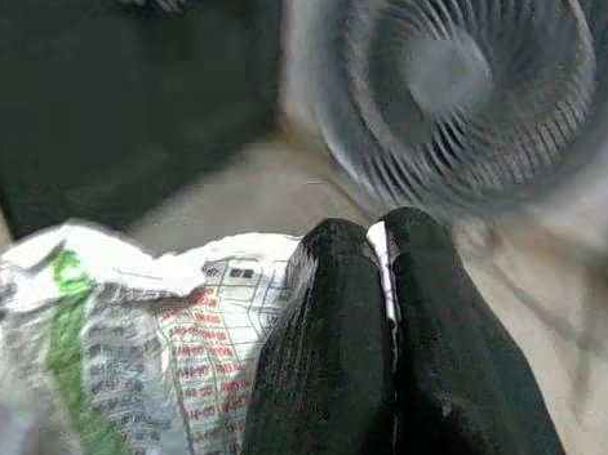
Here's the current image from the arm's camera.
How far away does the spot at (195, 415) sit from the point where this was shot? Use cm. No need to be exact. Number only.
9
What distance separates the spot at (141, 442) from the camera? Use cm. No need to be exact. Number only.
9
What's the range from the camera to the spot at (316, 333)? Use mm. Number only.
64
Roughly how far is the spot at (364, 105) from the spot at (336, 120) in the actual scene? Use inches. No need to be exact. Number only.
1
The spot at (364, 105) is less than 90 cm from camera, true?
Yes.
